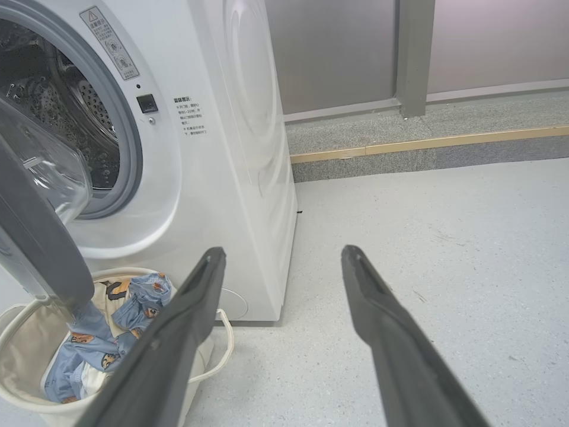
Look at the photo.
By my estimate, the wood-coloured strip seen at x=468, y=139 is 39.4 inches from the camera.
By my estimate, the white washing machine seen at x=238, y=148 is 17.0 inches from the camera.
By my estimate, the surface at x=510, y=244 is 28.6 inches from the camera.
By my estimate, the basket seen at x=19, y=343 is 19.1 inches from the camera.
By my estimate, the surface at x=355, y=64 is 47.2 inches from the camera.
By my estimate, the surface at x=447, y=209 is 34.7 inches from the camera.
The estimated depth of the surface at x=214, y=349 from the camera is 23.9 inches.
From the camera's viewpoint, the farther of the surface at x=162, y=79 and the surface at x=235, y=31 is the surface at x=235, y=31.
